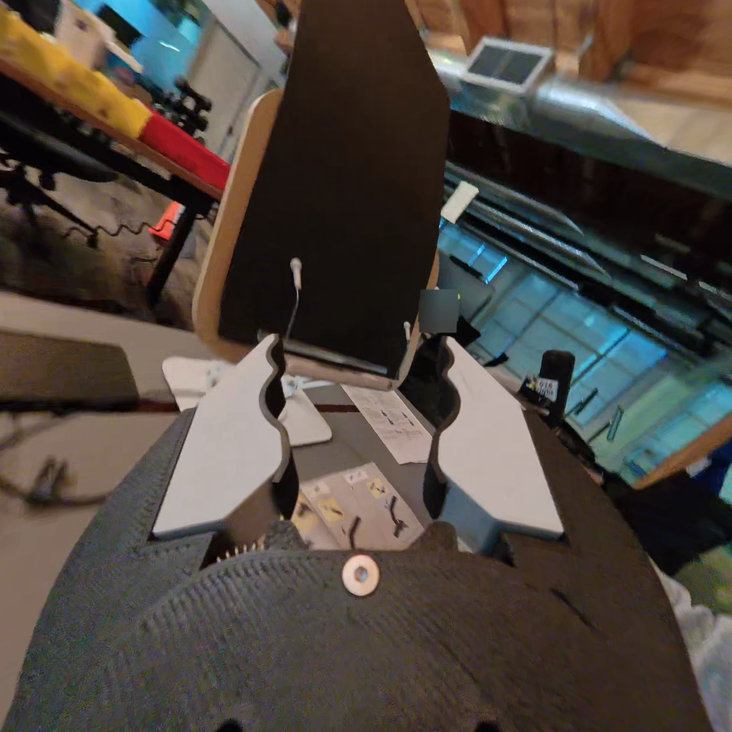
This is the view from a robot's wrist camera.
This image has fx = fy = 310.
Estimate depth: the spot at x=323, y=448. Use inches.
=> About 18.3 inches.
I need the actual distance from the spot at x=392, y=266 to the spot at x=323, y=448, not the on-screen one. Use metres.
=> About 0.282 metres.
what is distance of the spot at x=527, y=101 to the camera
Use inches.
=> About 96.6 inches.
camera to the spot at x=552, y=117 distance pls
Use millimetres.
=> About 2420 millimetres.
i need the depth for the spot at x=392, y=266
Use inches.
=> About 15.5 inches.
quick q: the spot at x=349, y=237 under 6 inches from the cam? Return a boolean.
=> False
